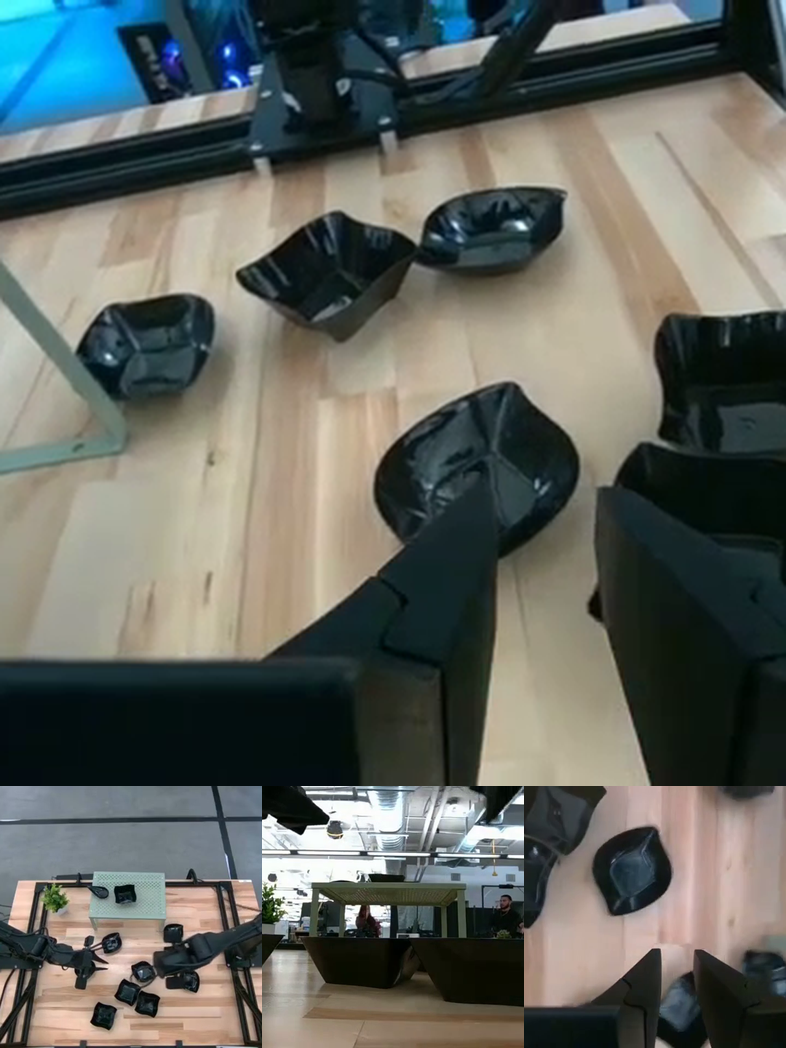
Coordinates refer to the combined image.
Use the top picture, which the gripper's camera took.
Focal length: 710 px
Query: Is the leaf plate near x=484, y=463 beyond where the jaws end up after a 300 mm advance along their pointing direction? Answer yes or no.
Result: no
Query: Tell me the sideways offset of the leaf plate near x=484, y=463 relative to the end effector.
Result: For the leaf plate near x=484, y=463: 12 mm left.
